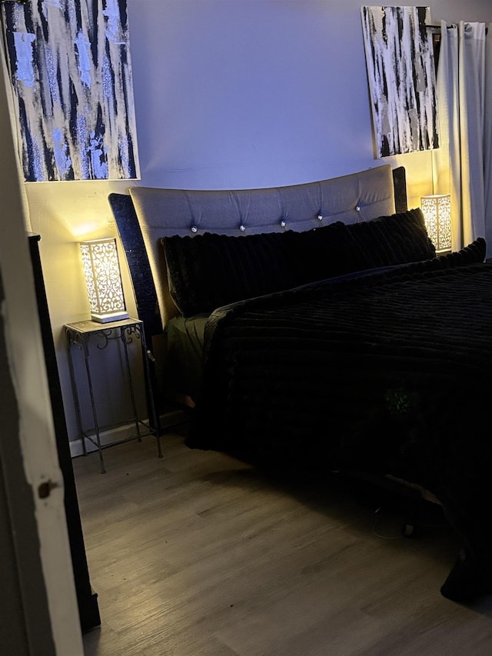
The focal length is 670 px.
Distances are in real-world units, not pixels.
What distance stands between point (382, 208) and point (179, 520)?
229 cm

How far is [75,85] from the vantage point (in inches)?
117

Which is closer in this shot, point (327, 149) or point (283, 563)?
point (283, 563)

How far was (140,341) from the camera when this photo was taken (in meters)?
3.31

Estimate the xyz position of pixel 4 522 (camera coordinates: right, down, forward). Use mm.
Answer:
(-356, 287, 996)

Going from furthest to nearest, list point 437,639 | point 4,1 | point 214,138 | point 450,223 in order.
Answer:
point 450,223, point 214,138, point 4,1, point 437,639

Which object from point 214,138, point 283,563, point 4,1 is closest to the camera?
point 283,563

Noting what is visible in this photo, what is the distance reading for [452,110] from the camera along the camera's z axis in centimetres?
438

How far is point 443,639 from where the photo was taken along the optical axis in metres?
1.65

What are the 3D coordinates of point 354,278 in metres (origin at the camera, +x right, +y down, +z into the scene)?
(0.50, -0.23, 3.11)

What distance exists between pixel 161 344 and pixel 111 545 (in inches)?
46.8

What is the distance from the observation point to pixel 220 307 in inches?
117

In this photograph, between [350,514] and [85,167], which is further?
[85,167]

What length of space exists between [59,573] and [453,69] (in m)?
4.44

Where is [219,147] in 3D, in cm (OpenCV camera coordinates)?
(-14, -93, 348)

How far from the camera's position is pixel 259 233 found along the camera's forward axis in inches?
134

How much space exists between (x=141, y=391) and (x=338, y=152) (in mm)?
1832

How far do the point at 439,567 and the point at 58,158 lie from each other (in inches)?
88.6

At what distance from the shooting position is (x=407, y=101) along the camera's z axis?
4254 millimetres

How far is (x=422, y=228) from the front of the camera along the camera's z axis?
3797mm

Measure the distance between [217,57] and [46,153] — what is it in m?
1.07

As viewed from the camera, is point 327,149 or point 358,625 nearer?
point 358,625

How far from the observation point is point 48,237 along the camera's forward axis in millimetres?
3031
